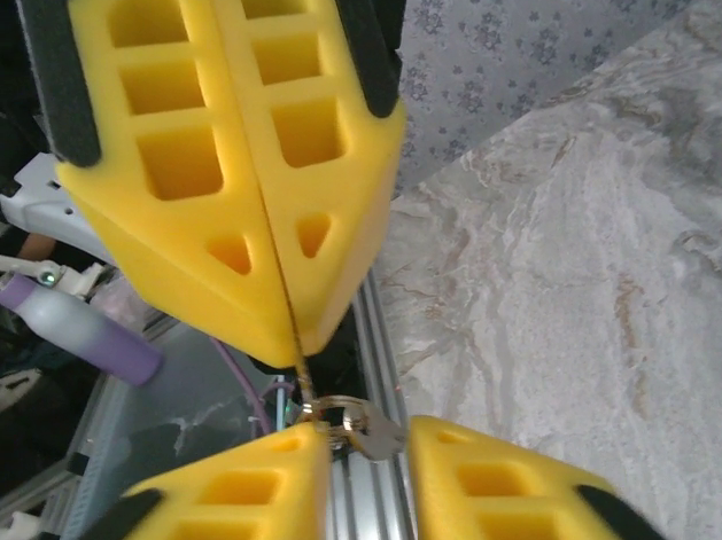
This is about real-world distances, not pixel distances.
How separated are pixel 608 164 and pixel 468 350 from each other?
0.242 meters

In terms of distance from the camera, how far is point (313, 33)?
7.9 centimetres

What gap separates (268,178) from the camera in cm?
6.9

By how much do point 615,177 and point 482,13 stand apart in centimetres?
28.9

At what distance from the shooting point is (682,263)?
1.135 ft

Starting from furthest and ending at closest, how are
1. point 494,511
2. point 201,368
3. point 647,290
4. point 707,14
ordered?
point 201,368 > point 707,14 > point 647,290 > point 494,511

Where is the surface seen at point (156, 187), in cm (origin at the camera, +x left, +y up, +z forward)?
(3.2, 1.3, 7.0)

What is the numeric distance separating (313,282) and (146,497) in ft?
0.125

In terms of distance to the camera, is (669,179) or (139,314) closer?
(669,179)

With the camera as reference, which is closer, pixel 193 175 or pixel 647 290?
pixel 193 175

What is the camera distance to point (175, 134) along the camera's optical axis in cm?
6.7

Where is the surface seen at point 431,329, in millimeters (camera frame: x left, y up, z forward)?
(-71, -61, 457)

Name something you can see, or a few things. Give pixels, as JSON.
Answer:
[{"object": "small brass-coloured ring", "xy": [336, 409]}, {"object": "thin metal blade", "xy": [305, 385]}]

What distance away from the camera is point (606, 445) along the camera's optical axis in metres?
0.300

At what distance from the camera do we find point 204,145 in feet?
0.228

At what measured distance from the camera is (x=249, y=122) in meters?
0.071

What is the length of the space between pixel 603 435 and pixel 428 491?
300mm

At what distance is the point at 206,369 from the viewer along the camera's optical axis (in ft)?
2.153
